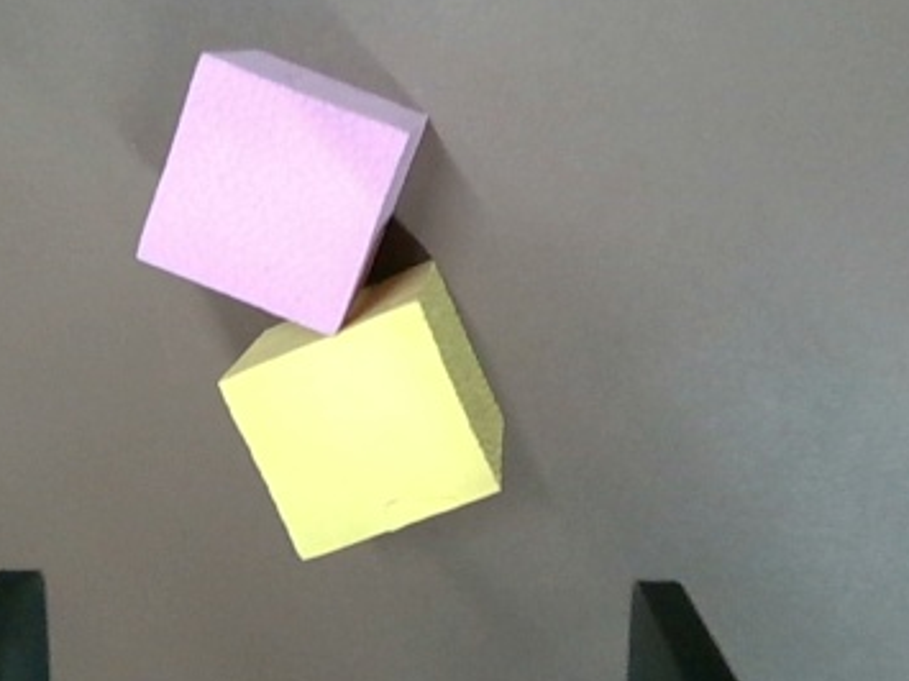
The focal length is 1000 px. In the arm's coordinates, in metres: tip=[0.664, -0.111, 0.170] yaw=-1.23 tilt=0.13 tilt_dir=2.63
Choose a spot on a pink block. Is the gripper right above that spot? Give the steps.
Pink block: at (280, 188)
Spot straight below the gripper: (406, 407)
Offset right in the image ≈ -0.033 m
Offset up in the image ≈ 0.063 m
Image right, in the arm's axes = (cos(yaw), sin(yaw)) = (cos(-1.23), sin(-1.23)) = (0.334, -0.942)
Image up, in the arm's axes = (-sin(yaw), cos(yaw)) = (0.942, 0.334)
Move = offset right · image right + offset up · image up = -0.033 · (0.334, -0.942) + 0.063 · (0.942, 0.334) = (0.048, 0.052) m
Target = tip + move = (0.664, -0.111) + (0.048, 0.052) = (0.712, -0.059) m
Length of the move = √(0.048² + 0.052²) = 0.071 m
Lined up (within 0.02 m)? 0.071 ≥ 0.02, so no
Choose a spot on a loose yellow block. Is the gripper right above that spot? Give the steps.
Loose yellow block: at (362, 444)
Spot straight below the gripper: (406, 407)
Offset right in the image ≈ -0.013 m
Offset up in the image ≈ -0.011 m
Image right, in the arm's axes = (cos(yaw), sin(yaw)) = (cos(-1.23), sin(-1.23)) = (0.334, -0.942)
Image up, in the arm's axes = (-sin(yaw), cos(yaw)) = (0.942, 0.334)
Move = offset right · image right + offset up · image up = -0.013 · (0.334, -0.942) + (-0.011) · (0.942, 0.334) = (-0.015, 0.009) m
Target = tip + move = (0.664, -0.111) + (-0.015, 0.009) = (0.649, -0.102) m
Length of the move = √((-0.015)² + 0.009²) = 0.017 m
Lined up (within 0.02 m)? 0.017 < 0.02, so yes
